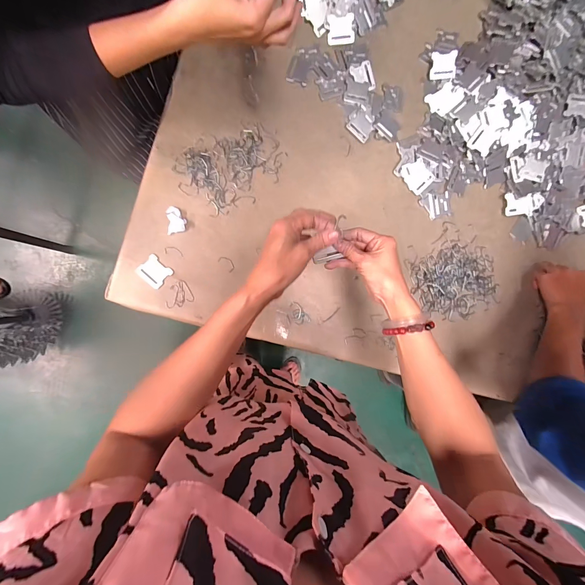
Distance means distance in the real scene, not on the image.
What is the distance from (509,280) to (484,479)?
458mm

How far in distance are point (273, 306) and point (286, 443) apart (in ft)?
0.981

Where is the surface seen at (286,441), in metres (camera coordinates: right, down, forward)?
(-0.007, 0.150, 0.307)

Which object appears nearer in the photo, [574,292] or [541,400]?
[541,400]

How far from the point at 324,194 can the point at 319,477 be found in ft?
1.585

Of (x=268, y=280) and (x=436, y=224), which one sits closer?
(x=268, y=280)

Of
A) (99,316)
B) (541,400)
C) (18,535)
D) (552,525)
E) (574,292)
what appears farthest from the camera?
(99,316)

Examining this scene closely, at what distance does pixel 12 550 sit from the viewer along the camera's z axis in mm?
177

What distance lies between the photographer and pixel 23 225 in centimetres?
127.3

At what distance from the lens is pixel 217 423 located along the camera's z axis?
30.4 centimetres

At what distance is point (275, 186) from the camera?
582 millimetres

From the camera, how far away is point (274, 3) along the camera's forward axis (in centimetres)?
34.0

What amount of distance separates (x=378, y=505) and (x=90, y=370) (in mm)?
1429

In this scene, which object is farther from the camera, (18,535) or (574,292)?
(574,292)

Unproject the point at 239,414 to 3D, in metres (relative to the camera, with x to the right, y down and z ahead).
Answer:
(-0.058, 0.132, 0.329)

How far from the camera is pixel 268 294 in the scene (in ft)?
1.058

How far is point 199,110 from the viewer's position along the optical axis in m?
0.572

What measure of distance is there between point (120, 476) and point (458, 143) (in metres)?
0.743

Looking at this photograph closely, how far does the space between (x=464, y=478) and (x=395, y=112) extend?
630mm

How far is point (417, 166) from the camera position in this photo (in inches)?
23.77

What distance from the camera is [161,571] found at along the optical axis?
0.150 metres

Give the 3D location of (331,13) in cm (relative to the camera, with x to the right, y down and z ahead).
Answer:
(7.5, -53.6, 58.4)

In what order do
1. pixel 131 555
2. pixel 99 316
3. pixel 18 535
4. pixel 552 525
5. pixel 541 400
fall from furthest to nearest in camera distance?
1. pixel 99 316
2. pixel 541 400
3. pixel 552 525
4. pixel 18 535
5. pixel 131 555
